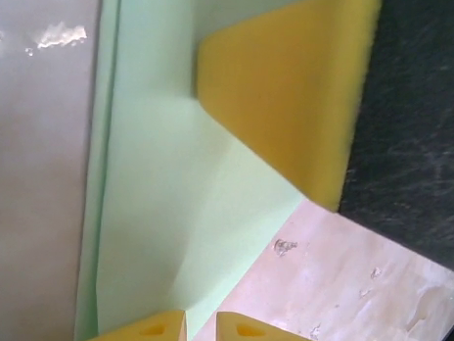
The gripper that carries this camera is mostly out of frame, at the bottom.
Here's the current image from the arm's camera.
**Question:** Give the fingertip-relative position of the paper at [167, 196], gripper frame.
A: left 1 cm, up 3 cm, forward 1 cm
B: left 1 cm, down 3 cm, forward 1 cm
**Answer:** A: left 1 cm, up 3 cm, forward 1 cm

